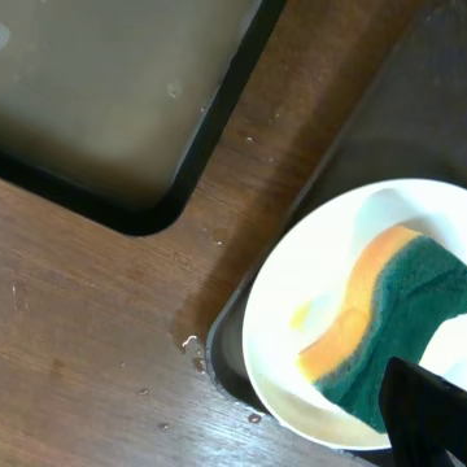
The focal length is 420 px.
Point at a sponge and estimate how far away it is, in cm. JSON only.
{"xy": [413, 289], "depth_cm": 24.5}
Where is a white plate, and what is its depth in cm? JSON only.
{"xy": [302, 274], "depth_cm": 27.3}
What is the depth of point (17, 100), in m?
0.235
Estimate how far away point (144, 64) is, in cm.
23.4
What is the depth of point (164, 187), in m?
0.254
